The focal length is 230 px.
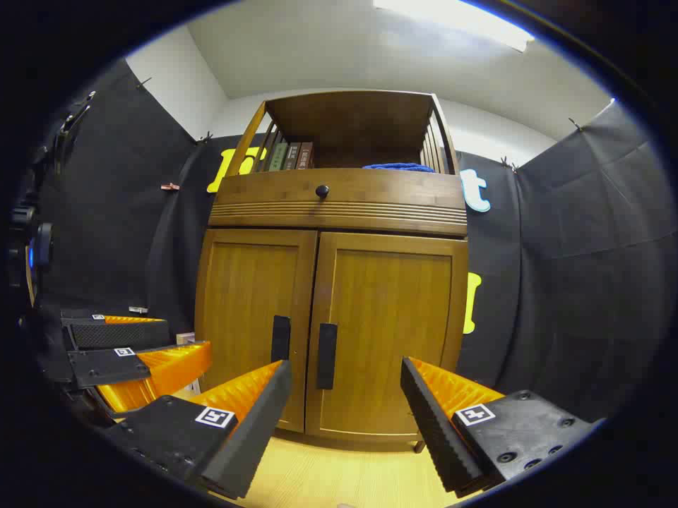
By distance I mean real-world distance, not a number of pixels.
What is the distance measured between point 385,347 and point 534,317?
0.927 meters

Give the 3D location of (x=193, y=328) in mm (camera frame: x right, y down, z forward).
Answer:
(-723, 410, 894)

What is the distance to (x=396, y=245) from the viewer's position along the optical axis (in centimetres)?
39.0

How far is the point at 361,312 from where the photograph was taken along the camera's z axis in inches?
14.89

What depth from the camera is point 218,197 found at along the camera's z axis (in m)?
0.482

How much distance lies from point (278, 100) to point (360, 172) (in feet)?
1.796

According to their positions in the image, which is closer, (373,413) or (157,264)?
(373,413)

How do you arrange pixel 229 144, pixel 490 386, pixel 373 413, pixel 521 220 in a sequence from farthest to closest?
pixel 229 144 > pixel 521 220 > pixel 490 386 > pixel 373 413

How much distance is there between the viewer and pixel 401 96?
558 mm

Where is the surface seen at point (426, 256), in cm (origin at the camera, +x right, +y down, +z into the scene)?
(15.4, 0.4, 37.9)

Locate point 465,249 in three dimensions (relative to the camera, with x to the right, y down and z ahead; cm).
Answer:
(22.8, -1.1, 36.6)

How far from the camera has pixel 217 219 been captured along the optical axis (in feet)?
1.524

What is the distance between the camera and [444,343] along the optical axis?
339 mm

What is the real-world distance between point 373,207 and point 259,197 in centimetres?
24.8

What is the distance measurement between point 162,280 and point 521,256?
5.906ft

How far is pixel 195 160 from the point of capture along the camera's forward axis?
1047mm

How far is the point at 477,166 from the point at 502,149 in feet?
1.855

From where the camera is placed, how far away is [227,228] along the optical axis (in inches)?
18.30

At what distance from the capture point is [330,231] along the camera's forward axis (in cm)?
42.7

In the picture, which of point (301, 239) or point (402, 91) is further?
point (402, 91)

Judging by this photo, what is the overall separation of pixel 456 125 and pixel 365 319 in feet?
6.118

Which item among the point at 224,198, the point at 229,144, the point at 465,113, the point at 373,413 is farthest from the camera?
the point at 465,113

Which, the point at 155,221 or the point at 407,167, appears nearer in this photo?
the point at 407,167
